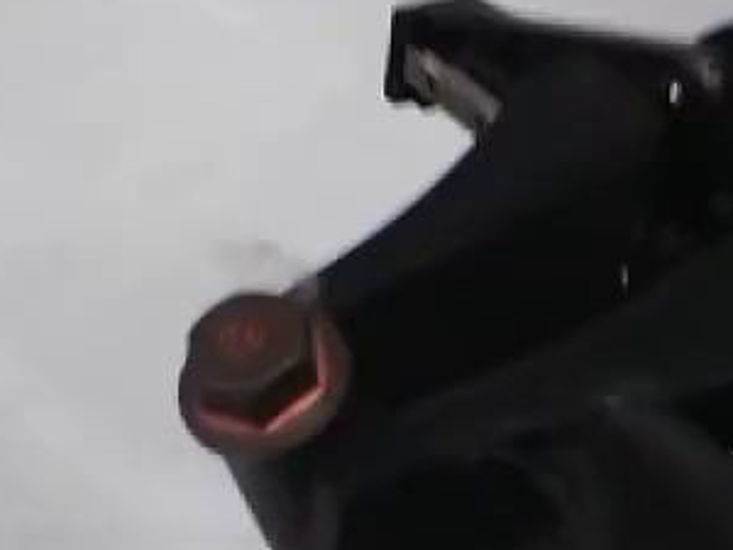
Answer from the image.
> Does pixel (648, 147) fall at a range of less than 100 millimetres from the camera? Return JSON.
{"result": false}
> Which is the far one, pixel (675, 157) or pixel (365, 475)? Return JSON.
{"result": "pixel (675, 157)"}
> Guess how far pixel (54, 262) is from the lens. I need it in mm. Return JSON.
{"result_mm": 581}
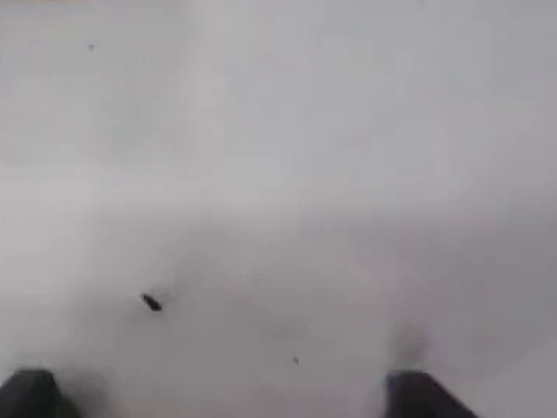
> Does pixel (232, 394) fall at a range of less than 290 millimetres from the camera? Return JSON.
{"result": true}
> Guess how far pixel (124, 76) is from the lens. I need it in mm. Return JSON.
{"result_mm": 129}
